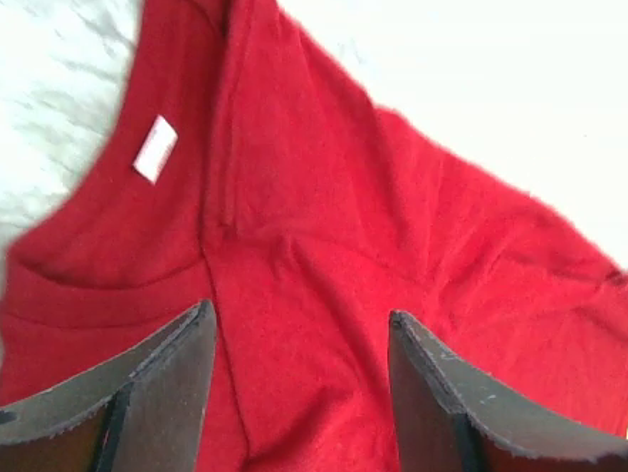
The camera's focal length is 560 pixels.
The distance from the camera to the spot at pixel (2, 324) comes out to 9.2 inches.
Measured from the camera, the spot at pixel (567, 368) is 20.5 inches away.
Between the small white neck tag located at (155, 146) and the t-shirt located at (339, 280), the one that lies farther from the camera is the t-shirt.
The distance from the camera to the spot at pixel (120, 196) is 10.2 inches.
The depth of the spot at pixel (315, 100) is 12.2 inches.
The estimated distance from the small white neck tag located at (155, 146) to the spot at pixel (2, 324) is 4.0 inches.
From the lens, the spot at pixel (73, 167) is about 9.9 inches away.
